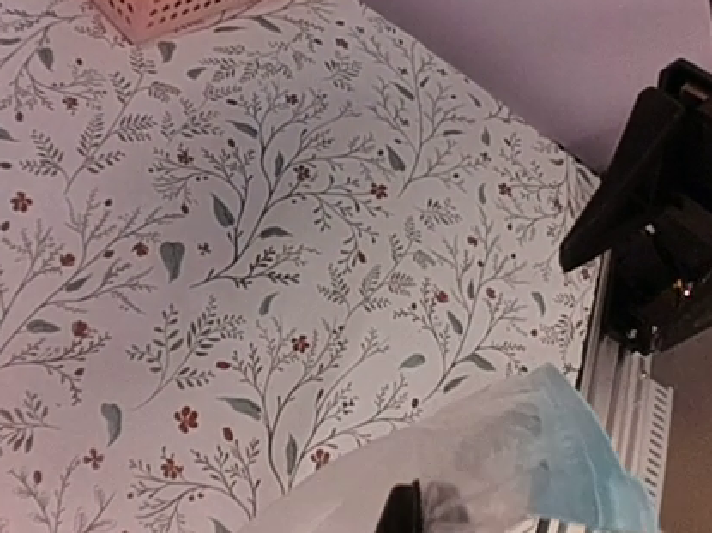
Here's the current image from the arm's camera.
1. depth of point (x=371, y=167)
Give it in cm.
55.4 centimeters
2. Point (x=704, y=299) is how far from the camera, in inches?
6.8 inches
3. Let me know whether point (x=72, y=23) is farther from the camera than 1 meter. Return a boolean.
False
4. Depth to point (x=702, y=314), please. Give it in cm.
17.7 centimeters
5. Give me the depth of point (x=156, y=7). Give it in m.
0.478 meters
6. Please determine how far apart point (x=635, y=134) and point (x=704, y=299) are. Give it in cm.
7.0 centimeters
